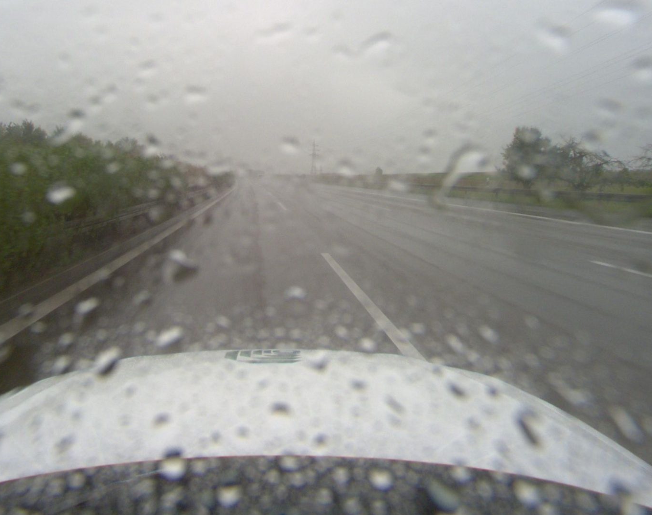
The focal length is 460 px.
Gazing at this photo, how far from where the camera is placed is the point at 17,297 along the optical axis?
5.41 metres

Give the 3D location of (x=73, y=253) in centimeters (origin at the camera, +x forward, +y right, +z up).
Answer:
(805, -467, 3)

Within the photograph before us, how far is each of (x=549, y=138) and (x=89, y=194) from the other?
57037mm

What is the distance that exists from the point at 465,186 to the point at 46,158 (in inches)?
1150

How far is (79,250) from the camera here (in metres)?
7.76

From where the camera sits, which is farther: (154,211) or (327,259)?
(154,211)

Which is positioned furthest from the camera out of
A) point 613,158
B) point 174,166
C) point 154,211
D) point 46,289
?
point 613,158

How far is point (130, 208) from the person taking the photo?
10839 millimetres

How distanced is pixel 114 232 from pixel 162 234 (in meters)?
1.54

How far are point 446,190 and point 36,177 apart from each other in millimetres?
32703

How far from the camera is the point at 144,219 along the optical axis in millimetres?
13428

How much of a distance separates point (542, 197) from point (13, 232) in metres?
24.0

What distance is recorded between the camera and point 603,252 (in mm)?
9457

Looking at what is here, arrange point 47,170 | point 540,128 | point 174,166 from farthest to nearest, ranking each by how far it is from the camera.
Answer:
point 540,128
point 174,166
point 47,170

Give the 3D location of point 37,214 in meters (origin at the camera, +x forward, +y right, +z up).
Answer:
(6.61, -4.48, 0.62)

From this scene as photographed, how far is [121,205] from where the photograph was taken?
10729mm

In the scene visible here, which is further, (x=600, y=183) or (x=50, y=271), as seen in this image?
(x=600, y=183)

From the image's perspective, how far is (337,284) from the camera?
6748 mm

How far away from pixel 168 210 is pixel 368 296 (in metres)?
11.5

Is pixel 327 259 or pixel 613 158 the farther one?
pixel 613 158

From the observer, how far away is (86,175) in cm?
855

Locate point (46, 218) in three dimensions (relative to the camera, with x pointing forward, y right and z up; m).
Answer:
(6.35, -4.15, 0.54)

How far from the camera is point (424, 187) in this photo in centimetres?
4005
